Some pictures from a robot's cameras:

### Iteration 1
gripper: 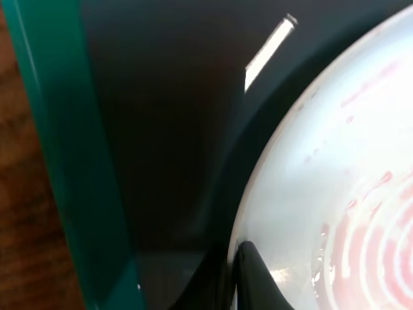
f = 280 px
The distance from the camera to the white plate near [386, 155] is 9.7 centimetres.
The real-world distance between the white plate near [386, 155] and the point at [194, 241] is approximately 7.7 centimetres.
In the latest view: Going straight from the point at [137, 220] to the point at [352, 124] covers 8.1 centimetres.

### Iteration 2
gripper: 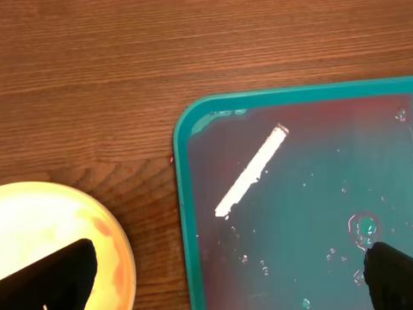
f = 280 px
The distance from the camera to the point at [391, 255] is 7.7 centimetres.

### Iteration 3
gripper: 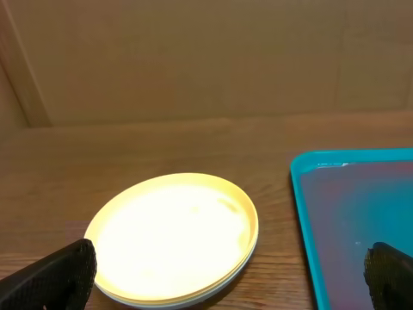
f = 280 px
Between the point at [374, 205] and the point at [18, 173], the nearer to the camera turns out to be the point at [374, 205].
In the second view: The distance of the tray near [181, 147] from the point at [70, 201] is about 11.6 centimetres.
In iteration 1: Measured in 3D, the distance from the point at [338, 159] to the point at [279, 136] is 2.5 centimetres.
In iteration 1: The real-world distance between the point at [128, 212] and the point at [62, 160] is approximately 2.6 centimetres.
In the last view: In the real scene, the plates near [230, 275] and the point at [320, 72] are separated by 46.6 centimetres, point to point.
